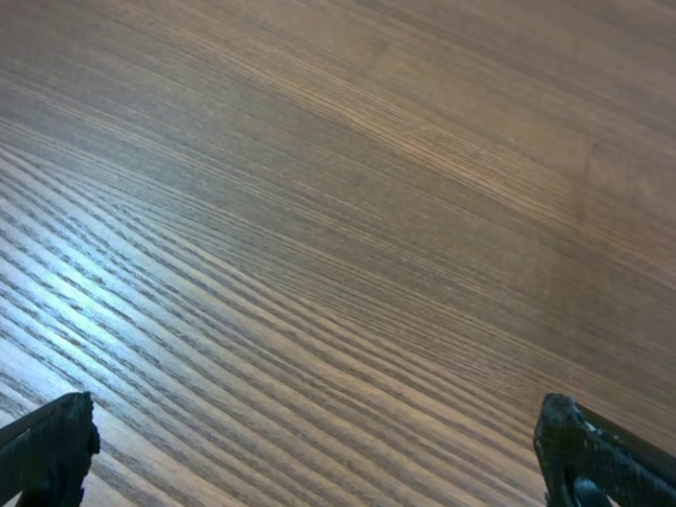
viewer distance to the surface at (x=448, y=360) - 218 mm
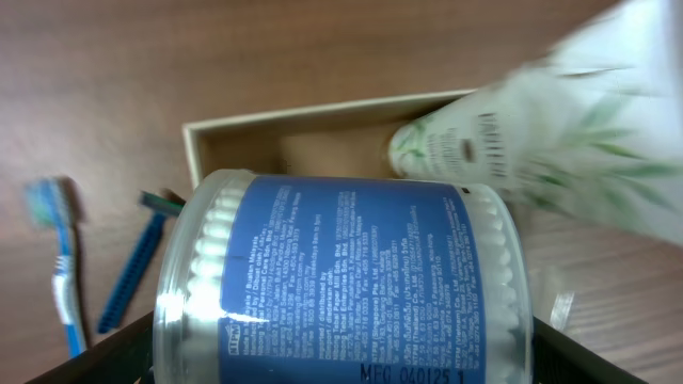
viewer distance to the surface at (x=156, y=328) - 68 mm
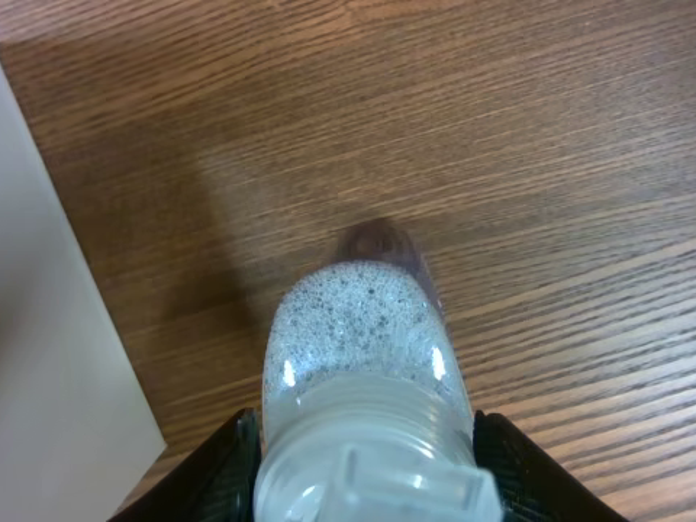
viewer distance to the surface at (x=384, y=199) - 195 mm
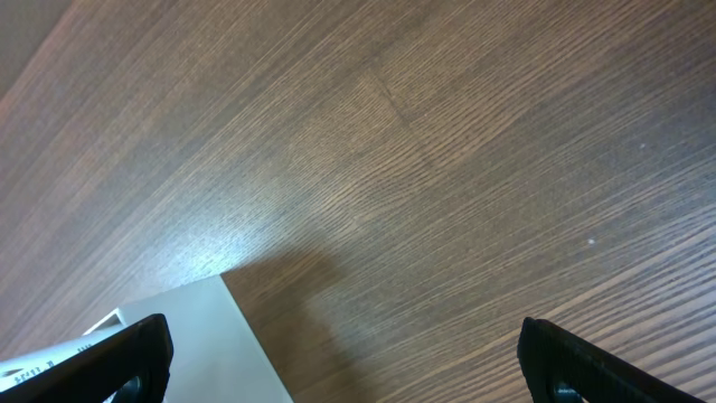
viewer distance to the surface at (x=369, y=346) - 292 mm
